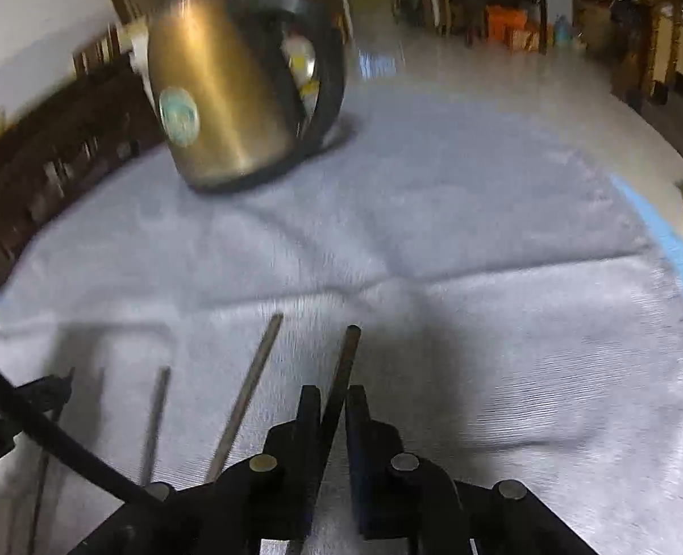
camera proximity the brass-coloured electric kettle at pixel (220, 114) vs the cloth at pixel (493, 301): the cloth
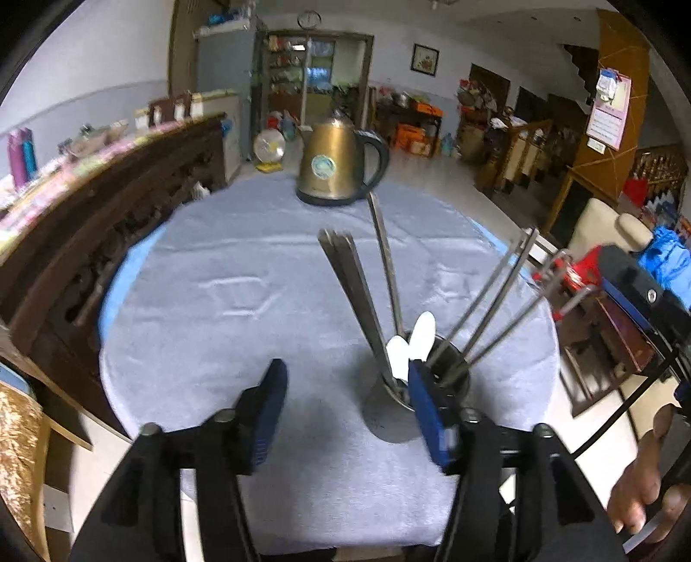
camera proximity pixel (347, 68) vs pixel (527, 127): pixel (527, 127)
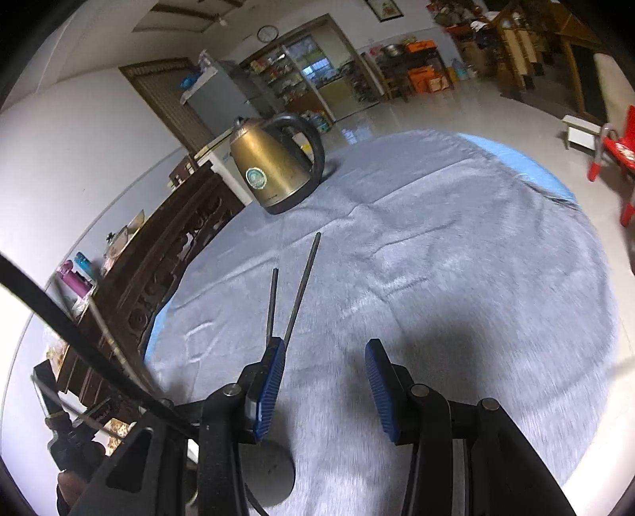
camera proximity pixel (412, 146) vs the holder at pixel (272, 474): the holder at pixel (272, 474)
